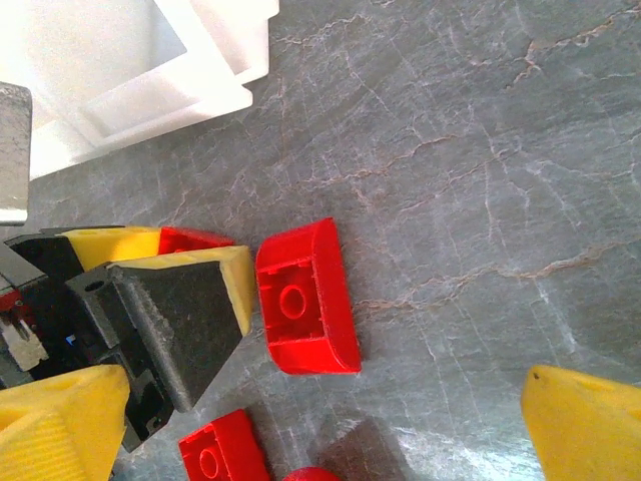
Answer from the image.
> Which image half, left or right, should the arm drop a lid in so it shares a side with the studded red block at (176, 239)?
left
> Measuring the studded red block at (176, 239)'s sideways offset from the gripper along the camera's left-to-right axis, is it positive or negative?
negative
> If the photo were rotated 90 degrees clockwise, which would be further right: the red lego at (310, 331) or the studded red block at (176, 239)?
the studded red block
